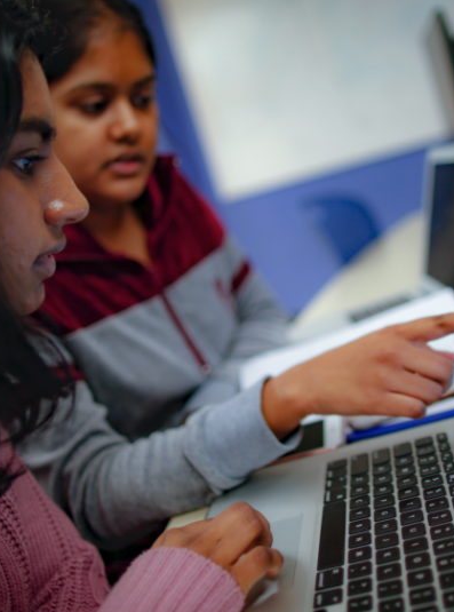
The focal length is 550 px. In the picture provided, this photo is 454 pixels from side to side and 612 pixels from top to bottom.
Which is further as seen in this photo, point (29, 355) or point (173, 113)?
point (173, 113)

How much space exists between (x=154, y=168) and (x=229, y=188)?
1758 millimetres

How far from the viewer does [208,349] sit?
1.09 metres

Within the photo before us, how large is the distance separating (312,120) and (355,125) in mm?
213

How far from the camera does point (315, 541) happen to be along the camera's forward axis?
19.5 inches

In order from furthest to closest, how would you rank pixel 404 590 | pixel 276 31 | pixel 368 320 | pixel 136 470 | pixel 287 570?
pixel 276 31 > pixel 368 320 > pixel 136 470 > pixel 287 570 > pixel 404 590

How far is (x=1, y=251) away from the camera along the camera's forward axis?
45 centimetres

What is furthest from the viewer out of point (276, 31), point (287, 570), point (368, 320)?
point (276, 31)

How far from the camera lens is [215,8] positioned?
2.71m

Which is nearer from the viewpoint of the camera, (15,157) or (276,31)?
(15,157)

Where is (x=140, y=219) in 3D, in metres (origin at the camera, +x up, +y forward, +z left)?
(0.18, 1.12, 0.18)

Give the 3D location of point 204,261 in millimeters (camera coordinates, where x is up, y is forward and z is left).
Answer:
(94, 1167, 48)

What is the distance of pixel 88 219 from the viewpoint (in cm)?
100

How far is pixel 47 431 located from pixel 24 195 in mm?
373

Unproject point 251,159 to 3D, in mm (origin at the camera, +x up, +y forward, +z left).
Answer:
(757, 2878, -124)

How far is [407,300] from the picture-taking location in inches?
41.4

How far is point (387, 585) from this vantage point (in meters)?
0.40

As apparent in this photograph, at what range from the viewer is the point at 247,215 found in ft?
9.68

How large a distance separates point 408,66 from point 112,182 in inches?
88.2

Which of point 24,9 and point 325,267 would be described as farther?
point 325,267

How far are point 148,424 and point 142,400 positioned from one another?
0.04 metres

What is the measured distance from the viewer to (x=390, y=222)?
2.92m

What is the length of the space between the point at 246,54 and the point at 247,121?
31 cm
